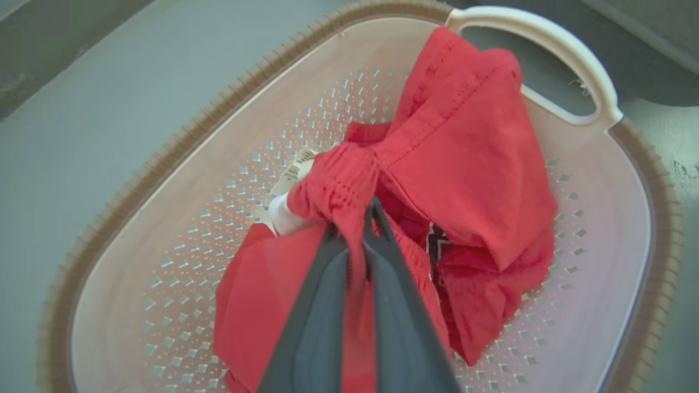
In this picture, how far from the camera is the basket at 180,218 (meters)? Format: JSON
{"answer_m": 0.157}
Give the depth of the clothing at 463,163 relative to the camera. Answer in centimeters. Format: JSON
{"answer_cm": 14.4}
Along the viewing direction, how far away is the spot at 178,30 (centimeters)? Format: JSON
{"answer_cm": 34.5}
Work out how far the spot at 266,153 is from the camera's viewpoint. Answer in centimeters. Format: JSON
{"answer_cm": 19.4}
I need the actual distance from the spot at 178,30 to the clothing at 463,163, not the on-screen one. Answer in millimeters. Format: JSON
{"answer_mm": 403}
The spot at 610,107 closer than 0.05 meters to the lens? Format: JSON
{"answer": false}
